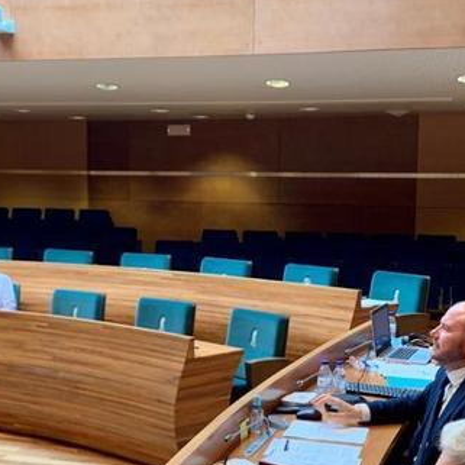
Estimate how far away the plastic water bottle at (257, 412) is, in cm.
388.3
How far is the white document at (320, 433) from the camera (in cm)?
380.9
